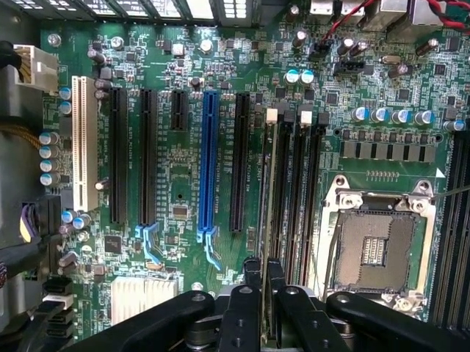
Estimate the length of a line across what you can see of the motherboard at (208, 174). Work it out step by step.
Physical size ≈ 27.0 cm
Edges: (41, 181), (450, 165)
Size in pixels = √((450 − 41)² + (181 − 165)²) = 409 px
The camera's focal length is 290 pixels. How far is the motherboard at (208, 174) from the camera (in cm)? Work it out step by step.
Depth = focal length × physical size / size in pixels = 290 × 27.0 / 409 = 19.1 cm
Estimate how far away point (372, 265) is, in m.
0.197
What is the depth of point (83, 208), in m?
0.185
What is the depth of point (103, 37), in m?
0.186
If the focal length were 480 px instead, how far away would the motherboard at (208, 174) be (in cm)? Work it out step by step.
Depth = focal length × physical size / size in pixels = 480 × 27.0 / 409 = 31.7 cm
